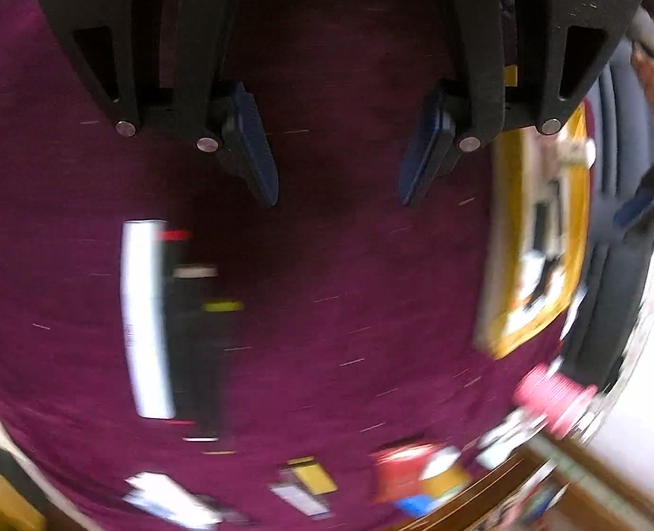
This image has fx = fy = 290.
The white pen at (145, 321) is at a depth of 15 cm.
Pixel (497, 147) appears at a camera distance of 21 cm.
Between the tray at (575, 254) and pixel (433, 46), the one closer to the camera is pixel (433, 46).
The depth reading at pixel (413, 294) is 24 cm.
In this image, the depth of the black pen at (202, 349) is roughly 17 cm.
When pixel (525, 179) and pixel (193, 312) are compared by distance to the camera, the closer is pixel (193, 312).
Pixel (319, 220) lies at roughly 19 cm from the camera.
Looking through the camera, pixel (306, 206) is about 18 cm away.
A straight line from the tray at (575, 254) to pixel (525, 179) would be 21 cm long.
